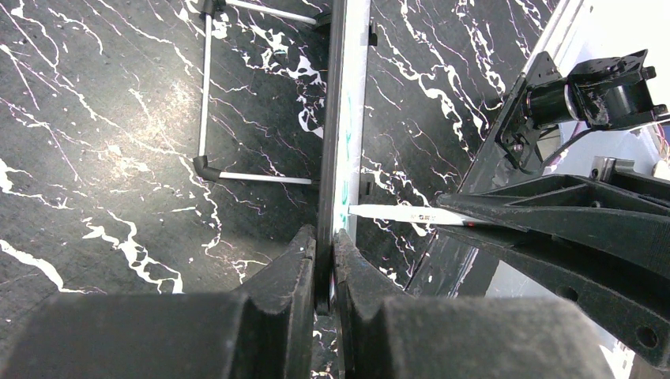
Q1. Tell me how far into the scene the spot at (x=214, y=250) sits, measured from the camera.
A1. It's about 28.5 cm away.

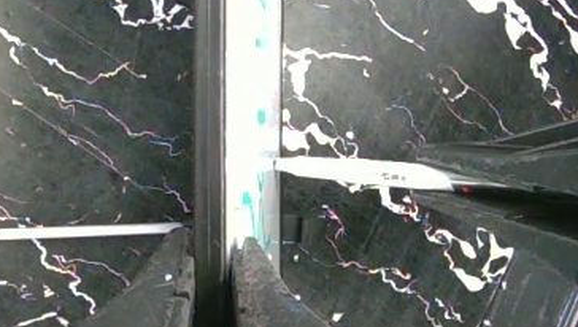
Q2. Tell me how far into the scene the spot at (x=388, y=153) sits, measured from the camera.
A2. It's about 39.1 cm away.

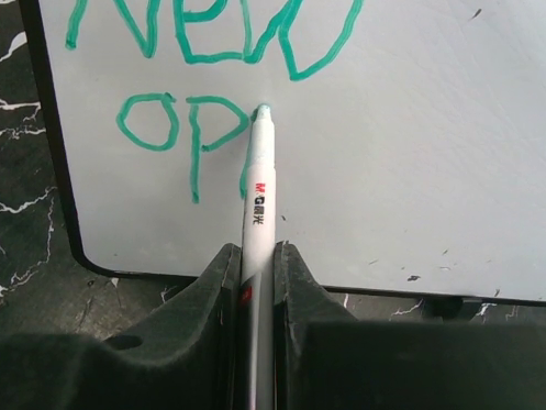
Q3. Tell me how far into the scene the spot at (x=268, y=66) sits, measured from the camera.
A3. It's about 16.3 cm away.

